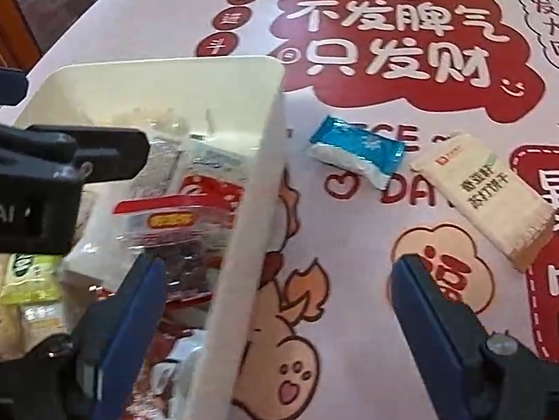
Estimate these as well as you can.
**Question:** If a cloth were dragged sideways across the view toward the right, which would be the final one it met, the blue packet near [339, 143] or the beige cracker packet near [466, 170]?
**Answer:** The beige cracker packet.

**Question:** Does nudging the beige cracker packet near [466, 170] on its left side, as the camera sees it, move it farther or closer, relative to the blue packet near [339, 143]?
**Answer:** Farther.

